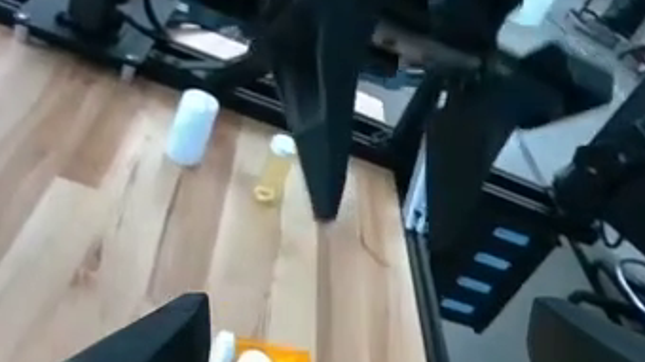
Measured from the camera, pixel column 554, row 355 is 9.6 cm away.
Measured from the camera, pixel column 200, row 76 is 65.4 cm away.
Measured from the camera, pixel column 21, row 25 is 60.6 cm away.
